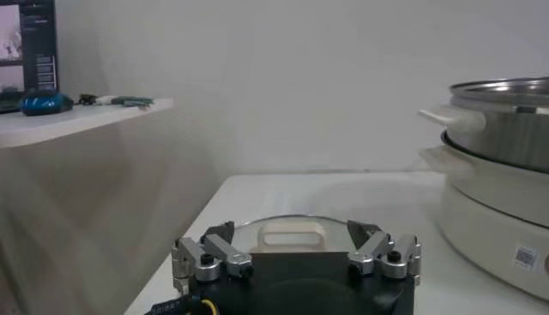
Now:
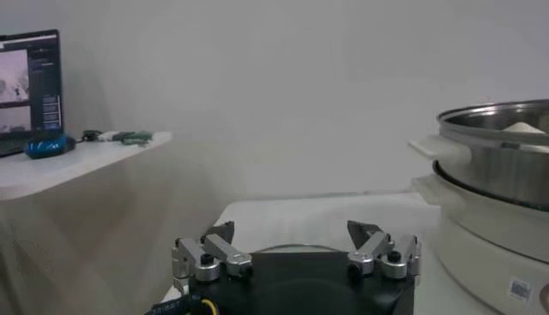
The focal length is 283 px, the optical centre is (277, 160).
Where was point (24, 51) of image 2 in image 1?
[16, 7]
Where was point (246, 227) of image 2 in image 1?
[246, 198]
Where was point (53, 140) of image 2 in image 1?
[49, 98]
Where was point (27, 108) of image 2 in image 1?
[20, 67]
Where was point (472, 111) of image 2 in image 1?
[484, 86]
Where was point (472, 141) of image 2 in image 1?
[486, 107]
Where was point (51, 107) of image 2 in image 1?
[45, 68]
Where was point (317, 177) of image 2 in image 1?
[319, 153]
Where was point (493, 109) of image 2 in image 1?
[506, 85]
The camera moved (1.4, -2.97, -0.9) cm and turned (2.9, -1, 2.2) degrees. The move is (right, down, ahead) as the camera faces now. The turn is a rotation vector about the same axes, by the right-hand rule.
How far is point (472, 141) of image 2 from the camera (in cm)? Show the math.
In image 1: (486, 107)
Lens distortion: small
With the camera's turn undone = (486, 107) rotated by (-2.9, 1, -2.2) degrees = (490, 113)
Shift in y = 113 - 141 = -28 px
Pixels from centre = 113 - 160 = -47 px
Depth = (focal length * move down - pixels from centre * move ahead) / shift = (283 * (-2.97) - (-47) * (-0.9)) / (-28) = (-840.51 - 42.3) / (-28) = -882.81 / (-28) = 31.5 cm
